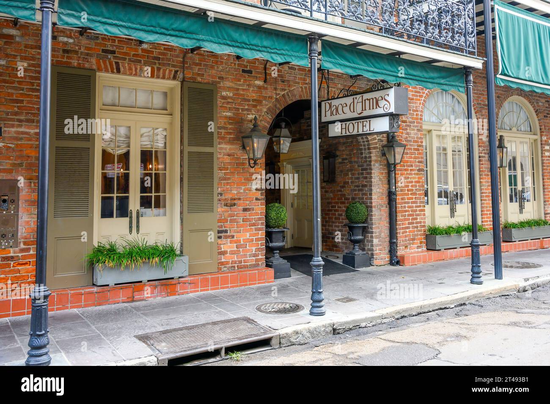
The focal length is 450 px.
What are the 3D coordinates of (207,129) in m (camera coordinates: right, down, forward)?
(-1.09, -1.17, 7.18)

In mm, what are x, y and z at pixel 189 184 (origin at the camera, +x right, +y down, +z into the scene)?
(-1341, -279, 7020)

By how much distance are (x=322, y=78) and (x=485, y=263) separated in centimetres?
524

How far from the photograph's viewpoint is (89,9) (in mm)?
4773

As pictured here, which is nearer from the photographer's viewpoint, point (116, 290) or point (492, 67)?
point (116, 290)

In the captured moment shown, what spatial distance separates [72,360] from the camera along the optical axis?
4199 millimetres

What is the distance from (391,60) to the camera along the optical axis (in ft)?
23.3

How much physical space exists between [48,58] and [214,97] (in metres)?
3.38

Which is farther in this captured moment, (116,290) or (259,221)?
(259,221)

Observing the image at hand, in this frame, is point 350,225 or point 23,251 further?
point 350,225

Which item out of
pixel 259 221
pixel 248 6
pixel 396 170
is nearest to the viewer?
pixel 248 6

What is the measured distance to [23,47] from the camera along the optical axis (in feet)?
19.1

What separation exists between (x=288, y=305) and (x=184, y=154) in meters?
2.81

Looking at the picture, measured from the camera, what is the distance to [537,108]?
12297 mm

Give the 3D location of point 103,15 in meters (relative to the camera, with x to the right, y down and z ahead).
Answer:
(-1.86, -2.02, 4.84)

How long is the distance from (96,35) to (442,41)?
552 centimetres

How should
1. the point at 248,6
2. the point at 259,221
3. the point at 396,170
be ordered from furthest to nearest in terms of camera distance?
the point at 396,170 → the point at 259,221 → the point at 248,6

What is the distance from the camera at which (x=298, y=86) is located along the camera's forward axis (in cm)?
830

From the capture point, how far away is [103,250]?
627 centimetres

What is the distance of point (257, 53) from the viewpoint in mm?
5871

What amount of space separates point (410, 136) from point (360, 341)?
5.69 meters

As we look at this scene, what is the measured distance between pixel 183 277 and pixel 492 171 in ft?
18.3

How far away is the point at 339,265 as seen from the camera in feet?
29.5
